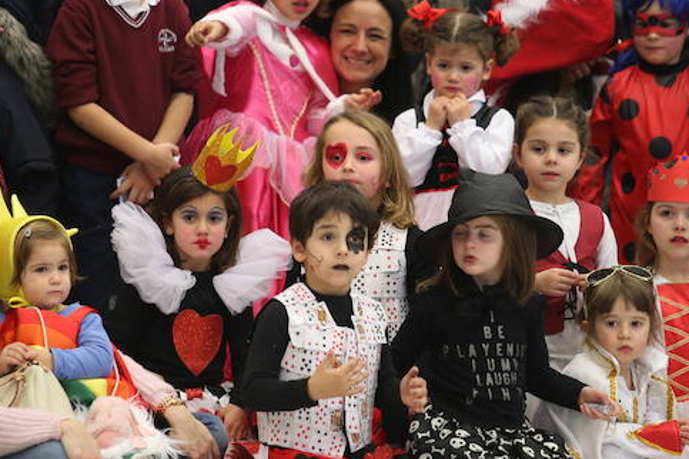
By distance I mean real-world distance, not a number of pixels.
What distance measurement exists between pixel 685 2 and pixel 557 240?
7.24ft

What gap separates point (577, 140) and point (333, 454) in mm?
2513

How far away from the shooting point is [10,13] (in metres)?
13.3

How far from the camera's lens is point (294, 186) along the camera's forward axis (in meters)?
13.6

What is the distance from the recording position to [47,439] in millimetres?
10770

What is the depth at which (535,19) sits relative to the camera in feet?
47.2

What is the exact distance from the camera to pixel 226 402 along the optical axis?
12.3 metres

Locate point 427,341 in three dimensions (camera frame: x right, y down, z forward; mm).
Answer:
(265, 359, 12151)

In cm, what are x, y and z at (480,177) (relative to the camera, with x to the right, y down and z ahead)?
(44, -17, 1223)

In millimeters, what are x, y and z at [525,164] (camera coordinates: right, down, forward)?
(641, -229, 13382)

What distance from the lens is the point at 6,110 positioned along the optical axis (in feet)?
42.4

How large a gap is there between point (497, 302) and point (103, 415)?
1544mm

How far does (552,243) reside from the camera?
489 inches

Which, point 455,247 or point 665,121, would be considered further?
point 665,121

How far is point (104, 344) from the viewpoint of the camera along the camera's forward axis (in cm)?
1145

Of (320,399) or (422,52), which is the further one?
(422,52)

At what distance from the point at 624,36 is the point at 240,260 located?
2986 mm

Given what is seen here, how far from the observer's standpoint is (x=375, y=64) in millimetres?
14350

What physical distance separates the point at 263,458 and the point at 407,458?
0.45m

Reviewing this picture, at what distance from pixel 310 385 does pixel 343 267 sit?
649 millimetres
